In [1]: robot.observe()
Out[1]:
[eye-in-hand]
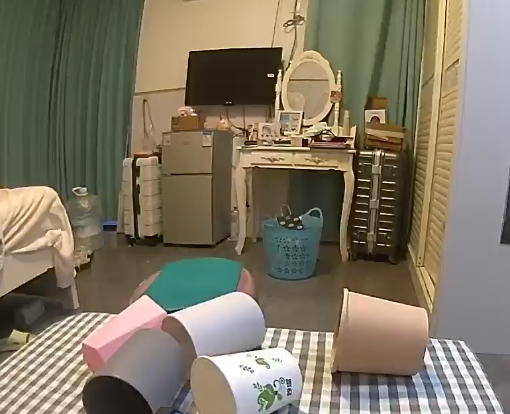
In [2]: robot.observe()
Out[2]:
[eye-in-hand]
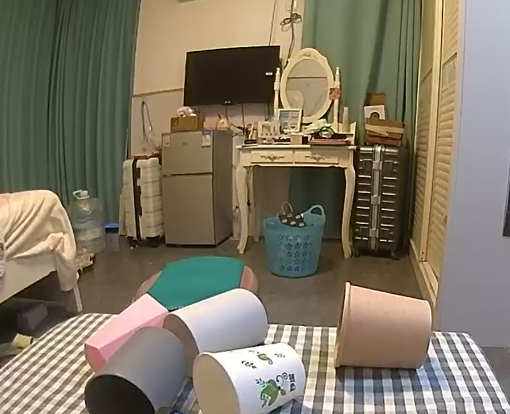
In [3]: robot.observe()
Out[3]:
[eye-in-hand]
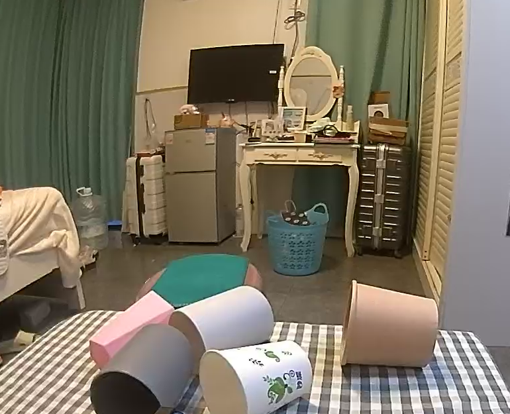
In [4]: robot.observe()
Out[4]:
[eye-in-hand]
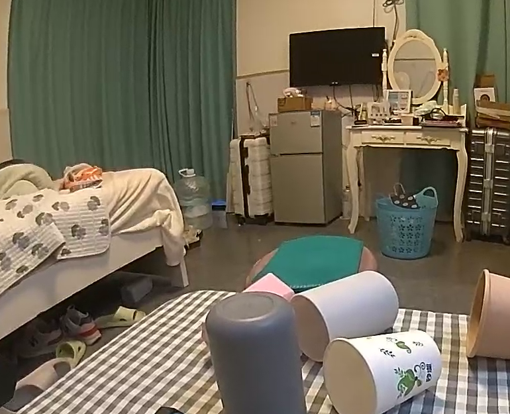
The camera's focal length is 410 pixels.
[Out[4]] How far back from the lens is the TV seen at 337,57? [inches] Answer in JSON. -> {"result_in": 112}
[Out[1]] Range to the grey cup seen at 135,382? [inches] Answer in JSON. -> {"result_in": 11}
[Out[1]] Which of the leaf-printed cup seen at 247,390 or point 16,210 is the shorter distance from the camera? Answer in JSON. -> {"result": "leaf-printed cup seen at 247,390"}
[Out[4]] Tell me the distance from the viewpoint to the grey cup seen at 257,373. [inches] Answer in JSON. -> {"result_in": 11}
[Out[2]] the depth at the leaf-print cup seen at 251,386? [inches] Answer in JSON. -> {"result_in": 11}
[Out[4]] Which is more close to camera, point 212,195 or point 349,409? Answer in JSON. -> {"result": "point 349,409"}
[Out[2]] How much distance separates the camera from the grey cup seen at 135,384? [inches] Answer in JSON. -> {"result_in": 11}
